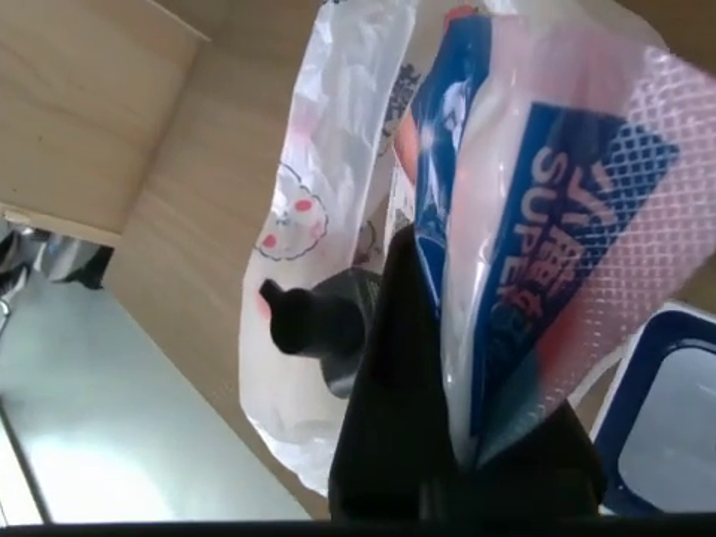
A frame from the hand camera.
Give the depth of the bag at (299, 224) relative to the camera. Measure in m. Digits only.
0.36
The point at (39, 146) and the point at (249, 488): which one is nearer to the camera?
point at (39, 146)
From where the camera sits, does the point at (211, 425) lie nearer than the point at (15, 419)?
yep
